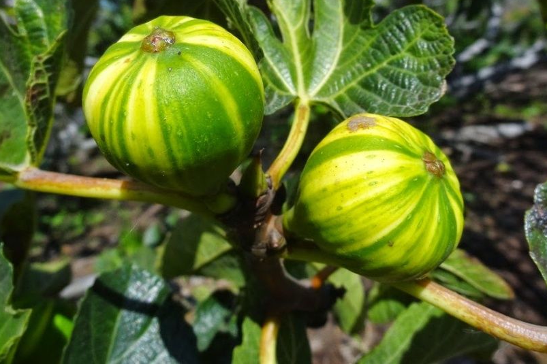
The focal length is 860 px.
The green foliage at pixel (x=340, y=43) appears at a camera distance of 10.0 in.
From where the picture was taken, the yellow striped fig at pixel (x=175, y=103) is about 6.9 in away.
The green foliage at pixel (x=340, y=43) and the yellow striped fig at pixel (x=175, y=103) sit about 3.5 in from each other.
